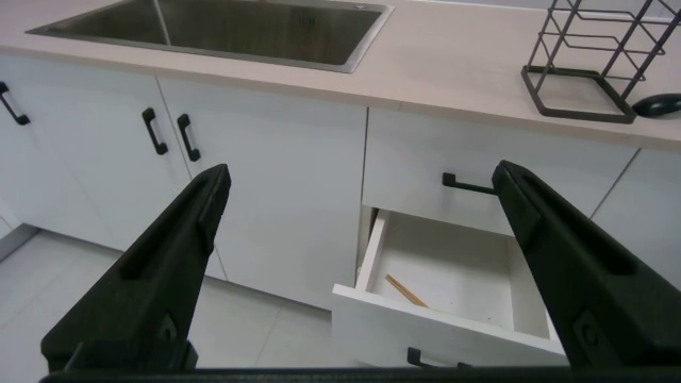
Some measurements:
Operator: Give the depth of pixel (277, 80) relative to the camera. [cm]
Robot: 54.5 cm
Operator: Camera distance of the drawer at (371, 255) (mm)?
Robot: 636 mm
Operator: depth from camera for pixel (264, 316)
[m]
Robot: 1.027 m
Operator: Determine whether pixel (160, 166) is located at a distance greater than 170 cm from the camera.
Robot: no
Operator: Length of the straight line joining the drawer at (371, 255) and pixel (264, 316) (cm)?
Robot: 54.2 cm
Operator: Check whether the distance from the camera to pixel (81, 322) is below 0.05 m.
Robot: no
